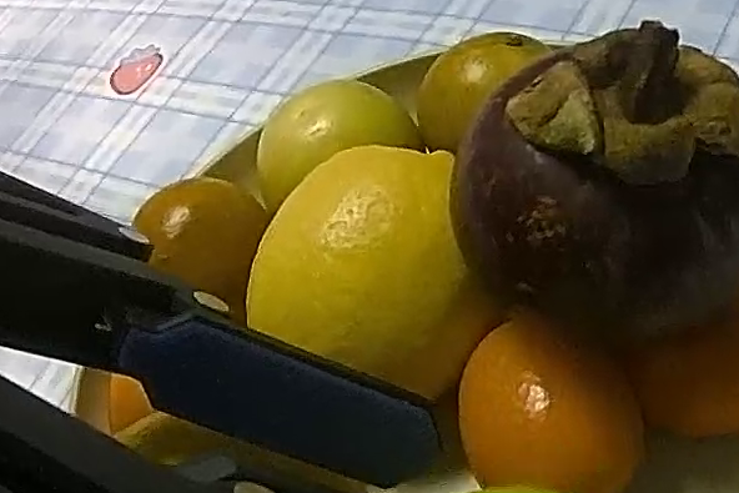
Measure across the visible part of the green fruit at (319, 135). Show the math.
True size ≈ 3.8 cm
Edge pixels: (257, 162), (397, 103)
Size in the image = sqrt((397 - 257)^2 + (162 - 103)^2) = 152 px
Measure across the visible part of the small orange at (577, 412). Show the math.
True size ≈ 3.5 cm
Edge pixels: (459, 391), (642, 424)
Size in the image = sqrt((642 - 459)^2 + (424 - 391)^2) = 186 px
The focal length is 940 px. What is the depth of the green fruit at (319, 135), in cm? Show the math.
Distance = focal length * true size / size in the image = 940 * 3.8 / 152 = 23.5 cm
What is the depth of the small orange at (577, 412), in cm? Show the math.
Distance = focal length * true size / size in the image = 940 * 3.5 / 186 = 17.7 cm
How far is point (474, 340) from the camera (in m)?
0.184
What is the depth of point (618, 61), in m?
0.140
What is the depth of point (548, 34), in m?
0.287
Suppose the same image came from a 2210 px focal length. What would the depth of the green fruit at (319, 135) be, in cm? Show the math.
Distance = focal length * true size / size in the image = 2210 * 3.8 / 152 = 55.2 cm
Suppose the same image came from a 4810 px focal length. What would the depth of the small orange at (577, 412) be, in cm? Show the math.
Distance = focal length * true size / size in the image = 4810 * 3.5 / 186 = 90.5 cm
